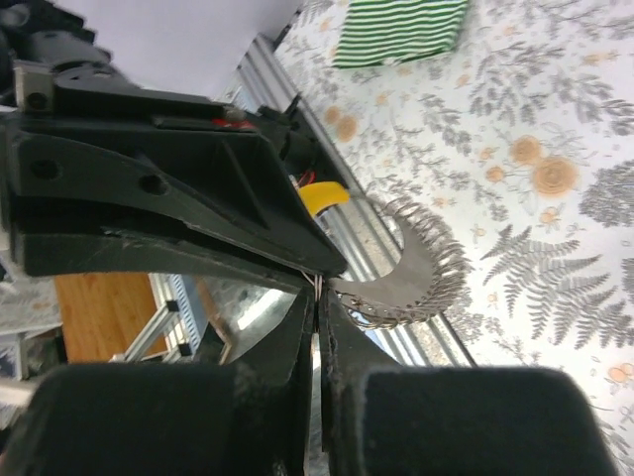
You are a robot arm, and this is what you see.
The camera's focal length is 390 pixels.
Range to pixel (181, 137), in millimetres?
157 millimetres
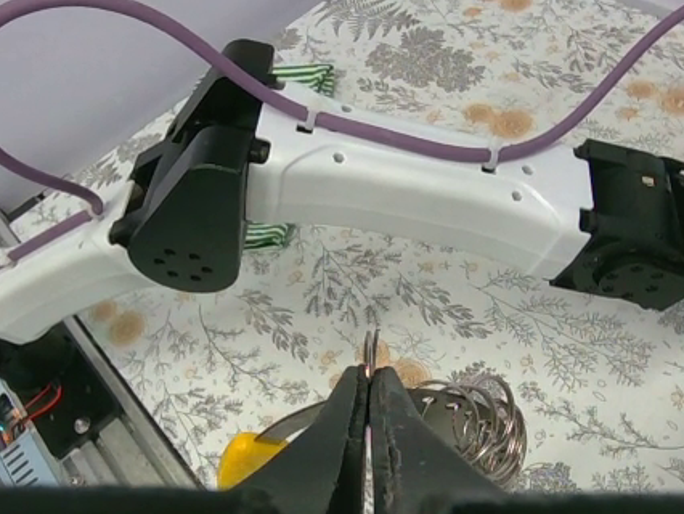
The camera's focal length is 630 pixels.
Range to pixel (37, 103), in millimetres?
795 millimetres
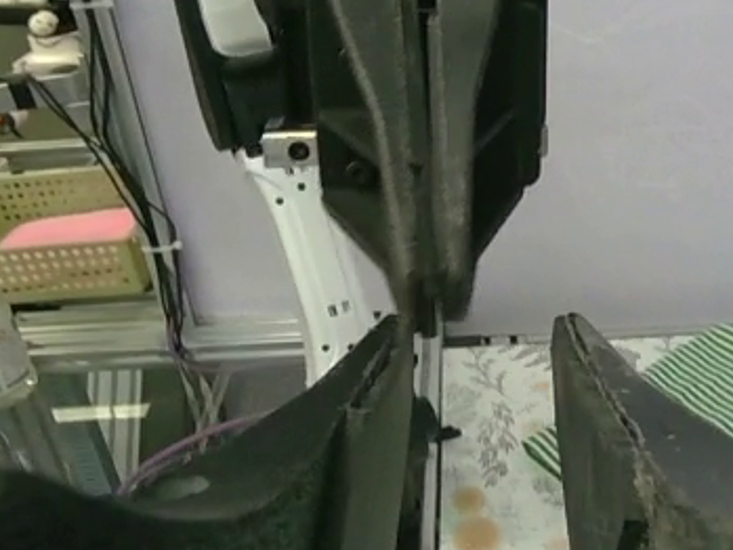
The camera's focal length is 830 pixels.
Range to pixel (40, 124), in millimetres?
1419 millimetres
